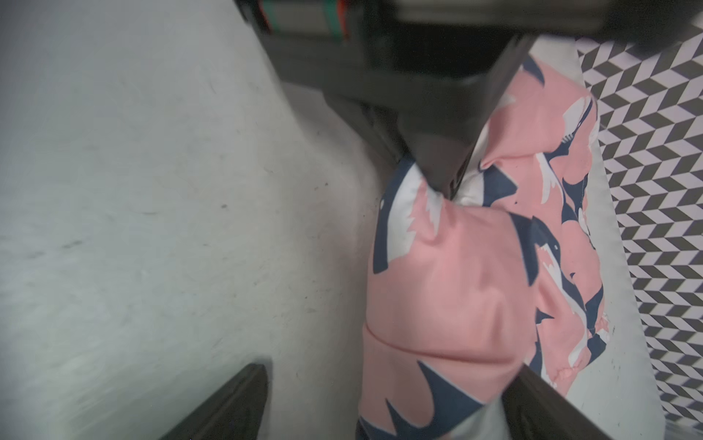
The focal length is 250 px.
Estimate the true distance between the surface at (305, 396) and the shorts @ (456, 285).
8.8 cm
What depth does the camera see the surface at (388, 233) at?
8.3 cm
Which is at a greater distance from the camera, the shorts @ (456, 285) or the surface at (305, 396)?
the surface at (305, 396)
